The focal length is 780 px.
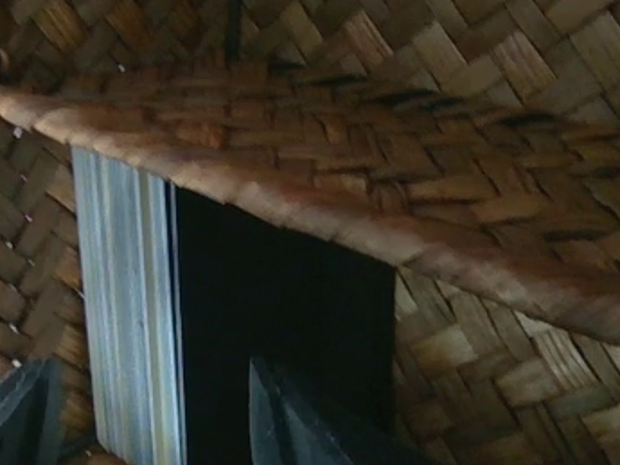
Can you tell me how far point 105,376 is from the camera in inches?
6.45

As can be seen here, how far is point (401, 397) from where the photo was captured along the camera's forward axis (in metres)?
0.192

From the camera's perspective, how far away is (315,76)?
175mm

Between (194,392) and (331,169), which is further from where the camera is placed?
(194,392)

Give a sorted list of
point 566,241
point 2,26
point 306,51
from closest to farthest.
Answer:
point 566,241 < point 2,26 < point 306,51

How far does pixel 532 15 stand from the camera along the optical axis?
153mm

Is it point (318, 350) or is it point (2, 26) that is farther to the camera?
point (318, 350)

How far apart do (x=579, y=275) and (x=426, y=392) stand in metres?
0.104

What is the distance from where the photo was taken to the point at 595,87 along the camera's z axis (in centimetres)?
15.0

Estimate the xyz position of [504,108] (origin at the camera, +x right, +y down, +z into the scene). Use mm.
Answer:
(36, -24, 158)

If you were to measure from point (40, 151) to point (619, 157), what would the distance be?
10.2 centimetres

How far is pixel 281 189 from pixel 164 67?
0.075 meters

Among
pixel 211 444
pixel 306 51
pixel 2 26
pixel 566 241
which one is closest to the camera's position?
pixel 566 241

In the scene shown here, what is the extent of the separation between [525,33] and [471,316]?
60 mm

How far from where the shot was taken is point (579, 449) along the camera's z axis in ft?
0.561

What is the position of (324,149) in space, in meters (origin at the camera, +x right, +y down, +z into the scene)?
(0.002, -0.013, 0.125)

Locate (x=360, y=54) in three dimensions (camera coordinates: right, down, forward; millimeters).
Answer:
(10, -39, 175)

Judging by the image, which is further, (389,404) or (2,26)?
(389,404)

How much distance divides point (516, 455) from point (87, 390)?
0.094 metres

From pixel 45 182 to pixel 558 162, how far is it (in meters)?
0.094

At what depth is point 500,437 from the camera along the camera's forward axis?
0.180m

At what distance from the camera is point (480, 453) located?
0.603 feet

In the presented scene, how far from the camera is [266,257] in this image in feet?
0.492
